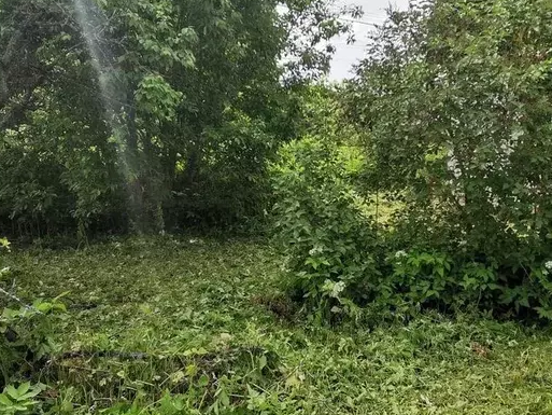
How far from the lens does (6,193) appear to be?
26.6ft

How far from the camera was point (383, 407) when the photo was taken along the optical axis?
323cm

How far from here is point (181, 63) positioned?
5.71 m

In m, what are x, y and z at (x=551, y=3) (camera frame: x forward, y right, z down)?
(4.30, 2.19, -1.61)

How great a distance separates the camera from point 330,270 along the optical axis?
471 centimetres

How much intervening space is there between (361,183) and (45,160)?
5.16 meters

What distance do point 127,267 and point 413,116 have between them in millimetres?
3857

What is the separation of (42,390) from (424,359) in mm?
2429

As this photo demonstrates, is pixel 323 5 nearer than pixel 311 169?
No

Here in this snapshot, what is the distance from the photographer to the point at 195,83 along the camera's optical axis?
7.19 metres

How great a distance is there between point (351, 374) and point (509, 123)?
2250 millimetres

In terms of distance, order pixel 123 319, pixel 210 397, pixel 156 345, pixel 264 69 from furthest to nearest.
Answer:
pixel 264 69
pixel 123 319
pixel 156 345
pixel 210 397

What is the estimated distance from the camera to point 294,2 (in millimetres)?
8264

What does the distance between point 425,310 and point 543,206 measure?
48.9 inches

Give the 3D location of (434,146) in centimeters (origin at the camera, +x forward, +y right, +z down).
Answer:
(444, 128, -50)

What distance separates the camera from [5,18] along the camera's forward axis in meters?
5.08

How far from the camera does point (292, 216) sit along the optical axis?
502 cm

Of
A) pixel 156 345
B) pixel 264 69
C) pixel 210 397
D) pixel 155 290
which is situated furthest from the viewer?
pixel 264 69

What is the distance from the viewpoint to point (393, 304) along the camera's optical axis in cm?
459

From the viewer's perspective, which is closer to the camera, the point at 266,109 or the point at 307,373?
the point at 307,373

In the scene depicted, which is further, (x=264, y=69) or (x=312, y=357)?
(x=264, y=69)

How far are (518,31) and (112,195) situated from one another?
5.79 m

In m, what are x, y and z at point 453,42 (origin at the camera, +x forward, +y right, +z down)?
(4.64, 1.51, -1.40)
